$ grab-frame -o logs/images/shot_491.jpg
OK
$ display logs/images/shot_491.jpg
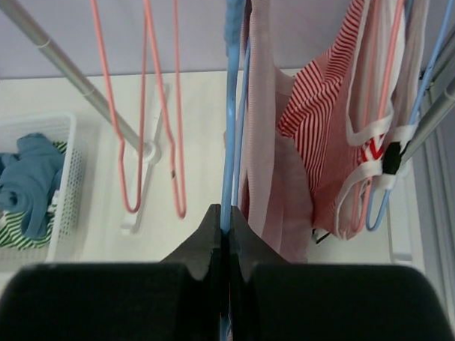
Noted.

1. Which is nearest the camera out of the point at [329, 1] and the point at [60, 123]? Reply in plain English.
The closer one is the point at [329, 1].
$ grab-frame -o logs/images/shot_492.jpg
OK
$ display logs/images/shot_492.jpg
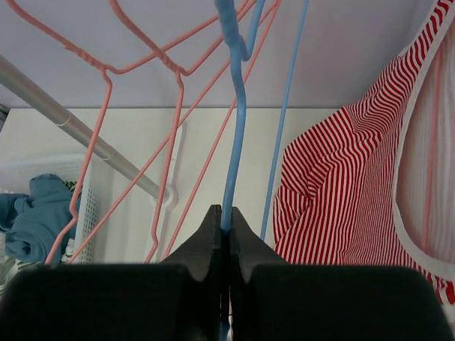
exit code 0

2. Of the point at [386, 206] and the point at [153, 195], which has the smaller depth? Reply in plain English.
The point at [386, 206] is closer.
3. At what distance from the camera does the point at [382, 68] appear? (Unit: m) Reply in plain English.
Roughly 0.521 m.
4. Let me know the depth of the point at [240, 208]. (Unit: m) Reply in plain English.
I'd say 0.617 m.
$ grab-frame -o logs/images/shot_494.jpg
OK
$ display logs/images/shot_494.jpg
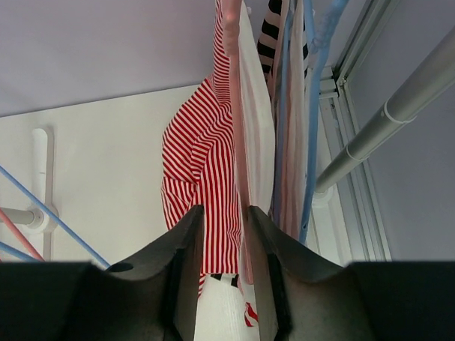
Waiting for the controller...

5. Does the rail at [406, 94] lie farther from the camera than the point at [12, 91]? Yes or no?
no
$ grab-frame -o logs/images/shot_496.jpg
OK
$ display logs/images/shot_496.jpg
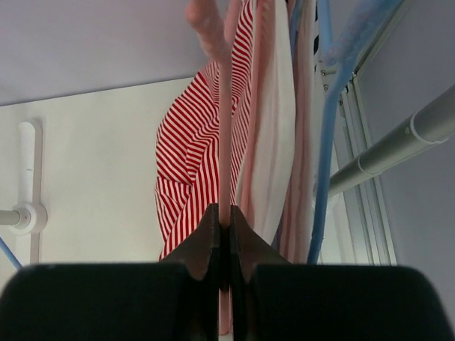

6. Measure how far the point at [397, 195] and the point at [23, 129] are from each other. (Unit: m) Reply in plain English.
Roughly 0.674 m.
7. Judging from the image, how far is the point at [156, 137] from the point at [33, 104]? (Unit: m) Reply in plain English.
It comes to 0.268 m.
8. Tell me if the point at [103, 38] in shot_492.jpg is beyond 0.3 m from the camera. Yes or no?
yes
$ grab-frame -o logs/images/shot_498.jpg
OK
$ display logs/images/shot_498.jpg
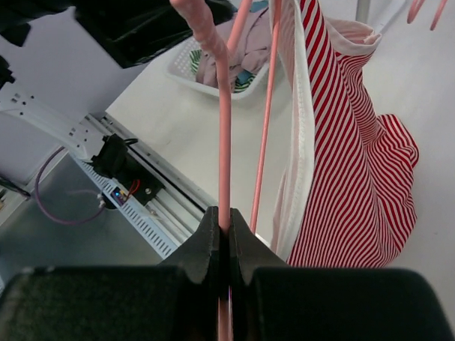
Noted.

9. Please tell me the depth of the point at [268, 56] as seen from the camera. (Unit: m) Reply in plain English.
Estimated at 0.612 m.
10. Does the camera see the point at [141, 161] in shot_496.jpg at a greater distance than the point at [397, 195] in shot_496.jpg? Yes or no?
yes
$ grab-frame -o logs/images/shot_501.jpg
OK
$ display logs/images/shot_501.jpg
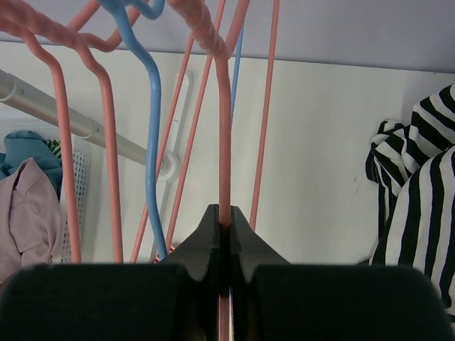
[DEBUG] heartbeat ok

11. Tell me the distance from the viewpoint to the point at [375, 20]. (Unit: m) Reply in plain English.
Approximately 0.405 m.
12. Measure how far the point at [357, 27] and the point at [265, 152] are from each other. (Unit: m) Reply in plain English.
About 0.237 m apart.
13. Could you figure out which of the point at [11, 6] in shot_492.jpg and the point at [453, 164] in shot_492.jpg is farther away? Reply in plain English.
The point at [11, 6] in shot_492.jpg is more distant.
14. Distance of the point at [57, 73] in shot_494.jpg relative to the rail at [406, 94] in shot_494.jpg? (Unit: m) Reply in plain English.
Straight line: 0.543 m.
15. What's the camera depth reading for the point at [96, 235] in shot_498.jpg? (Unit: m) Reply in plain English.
I'd say 0.710 m.
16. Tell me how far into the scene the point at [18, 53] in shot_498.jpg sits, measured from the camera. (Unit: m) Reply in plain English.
It's roughly 0.702 m from the lens.
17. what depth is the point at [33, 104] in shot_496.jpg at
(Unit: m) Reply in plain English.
The point at [33, 104] in shot_496.jpg sits about 0.583 m away.
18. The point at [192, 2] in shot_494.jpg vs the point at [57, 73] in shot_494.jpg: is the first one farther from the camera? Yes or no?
no
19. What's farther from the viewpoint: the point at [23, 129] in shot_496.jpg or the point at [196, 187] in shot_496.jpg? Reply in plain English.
the point at [23, 129] in shot_496.jpg
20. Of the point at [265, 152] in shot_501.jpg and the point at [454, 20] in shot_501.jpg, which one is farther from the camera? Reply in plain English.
It's the point at [265, 152] in shot_501.jpg.
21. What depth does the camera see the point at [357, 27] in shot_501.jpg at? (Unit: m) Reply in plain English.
The camera is 0.425 m from the point at [357, 27] in shot_501.jpg.
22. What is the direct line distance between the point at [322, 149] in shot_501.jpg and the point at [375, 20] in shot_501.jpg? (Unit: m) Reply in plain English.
Looks like 0.206 m.
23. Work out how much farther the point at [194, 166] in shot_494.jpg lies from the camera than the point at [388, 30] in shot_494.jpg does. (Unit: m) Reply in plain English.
I'd say 0.106 m.
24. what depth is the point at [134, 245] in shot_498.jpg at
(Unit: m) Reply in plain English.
The depth is 0.665 m.
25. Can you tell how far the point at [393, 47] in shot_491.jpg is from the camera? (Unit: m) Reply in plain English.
The depth is 0.276 m.
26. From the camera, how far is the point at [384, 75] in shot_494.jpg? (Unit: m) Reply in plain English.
0.454 m.
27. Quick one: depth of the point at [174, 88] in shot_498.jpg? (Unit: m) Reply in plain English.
About 0.835 m from the camera.
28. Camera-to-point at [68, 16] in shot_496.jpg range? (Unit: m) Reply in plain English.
Looks like 0.381 m.
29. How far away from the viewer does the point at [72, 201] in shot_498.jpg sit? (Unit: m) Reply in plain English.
0.785 m from the camera.
